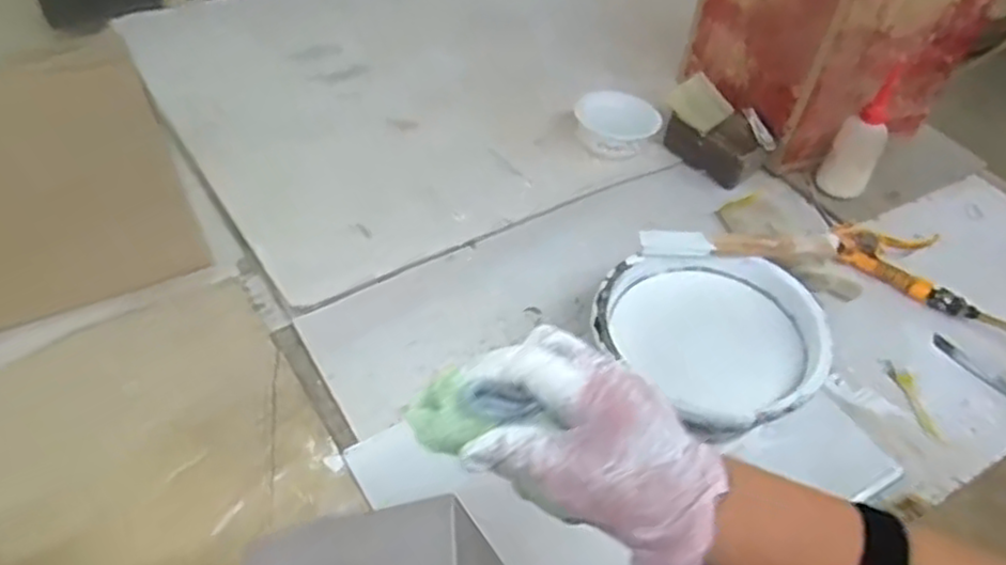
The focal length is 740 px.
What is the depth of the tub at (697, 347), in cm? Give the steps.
Opposite edges: (595, 338), (832, 338)
Actual span across the view ~ 24.2 cm
Span in the image = 832 - 595 = 237 px
Distance = focal length * actual span / span in the image = 740 * 24.2 / 237 = 75.6 cm
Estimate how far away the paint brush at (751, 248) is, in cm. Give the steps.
Opposite edges: (640, 244), (836, 249)
Actual span across the view ~ 20.6 cm
Span in the image = sqrt((836 - 640)**2 + (249 - 244)**2) = 196 px
Distance = focal length * actual span / span in the image = 740 * 20.6 / 196 = 77.8 cm
